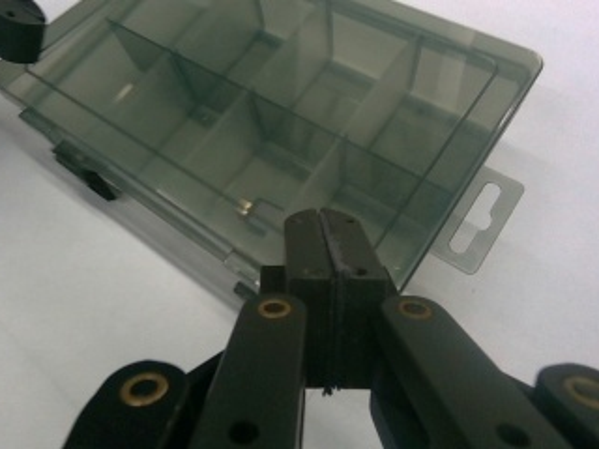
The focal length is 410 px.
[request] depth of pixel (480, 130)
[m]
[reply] roughly 0.156 metres
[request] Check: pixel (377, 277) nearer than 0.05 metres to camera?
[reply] no
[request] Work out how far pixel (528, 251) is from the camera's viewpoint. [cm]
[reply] roughly 18.0 centimetres
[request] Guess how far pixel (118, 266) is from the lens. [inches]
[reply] roughly 7.8 inches
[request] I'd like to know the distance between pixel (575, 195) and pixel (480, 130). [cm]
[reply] roughly 6.9 centimetres
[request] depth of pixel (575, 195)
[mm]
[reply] roughly 188 millimetres
